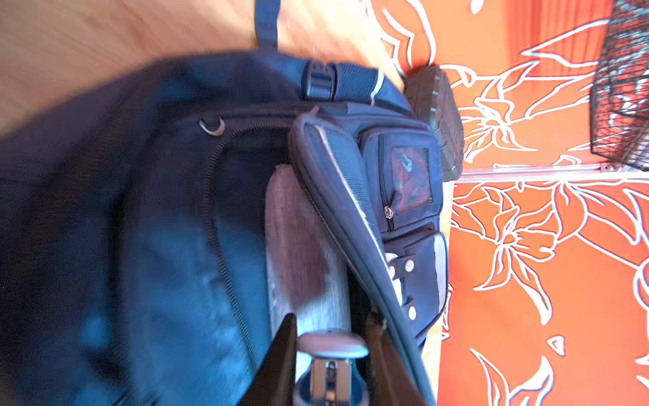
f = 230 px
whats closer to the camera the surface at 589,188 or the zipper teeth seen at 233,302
the zipper teeth seen at 233,302
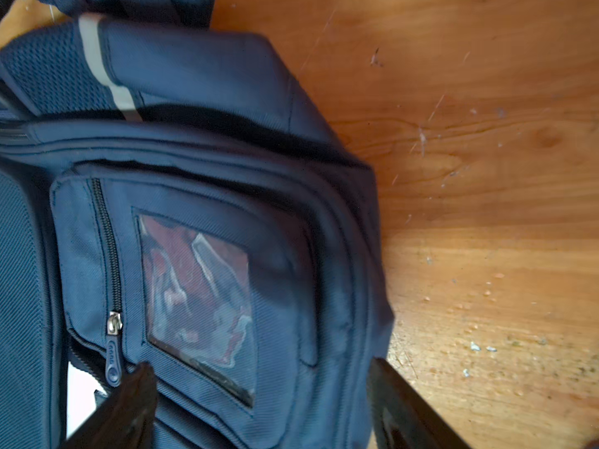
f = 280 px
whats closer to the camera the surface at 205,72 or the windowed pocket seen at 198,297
the surface at 205,72
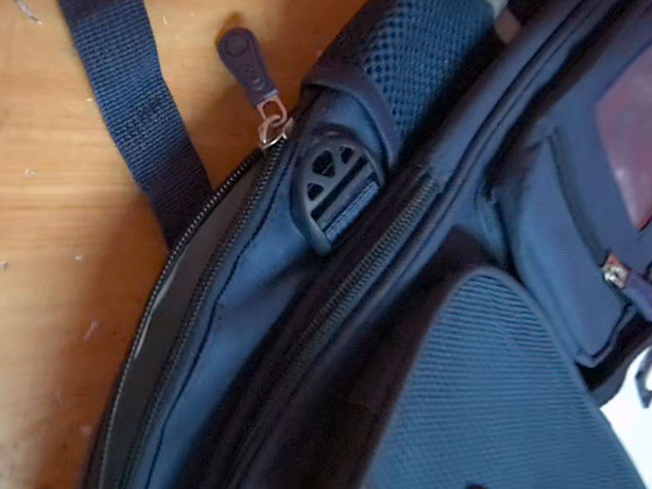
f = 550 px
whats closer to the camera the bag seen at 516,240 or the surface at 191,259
the surface at 191,259
